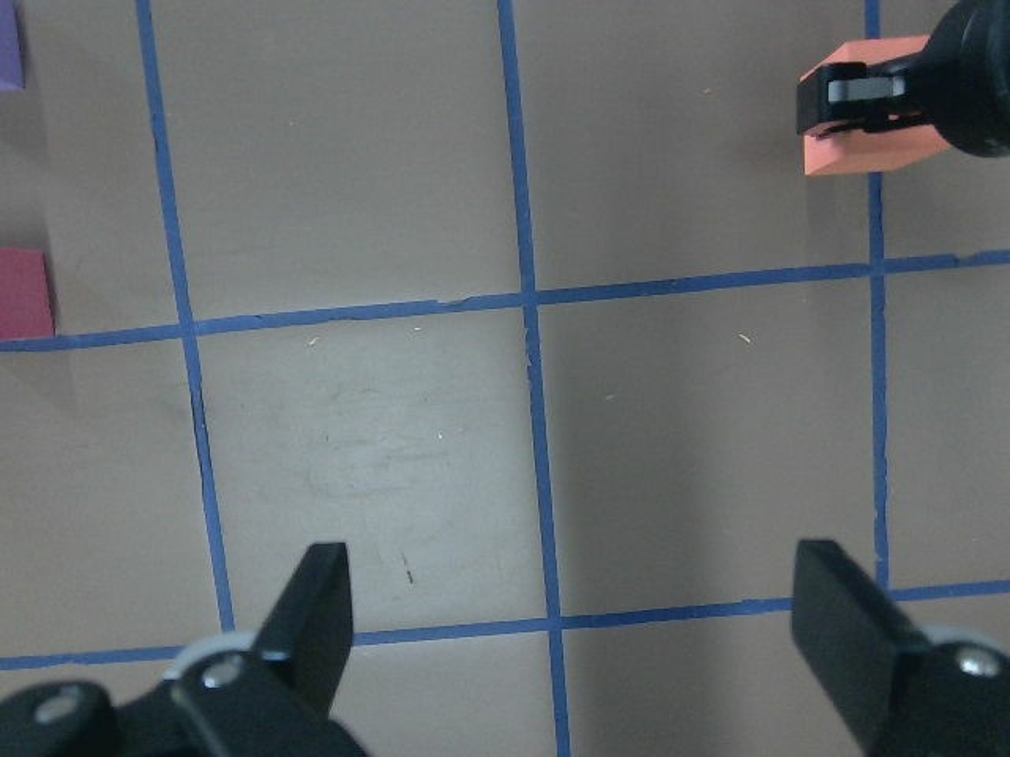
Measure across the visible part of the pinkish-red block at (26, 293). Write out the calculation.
Physical size ≈ 5.9 cm
Edge pixels: (26, 251), (26, 338)
Size in the image = 338 − 251 = 87 px
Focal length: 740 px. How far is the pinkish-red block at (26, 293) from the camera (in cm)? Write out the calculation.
Distance = focal length × physical size / size in the image = 740 × 5.9 / 87 = 50.2 cm
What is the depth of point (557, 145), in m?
0.498
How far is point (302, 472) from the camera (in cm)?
52.9
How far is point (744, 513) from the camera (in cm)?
53.2
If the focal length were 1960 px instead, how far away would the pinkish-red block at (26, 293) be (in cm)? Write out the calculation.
Distance = focal length × physical size / size in the image = 1960 × 5.9 / 87 = 132.9 cm
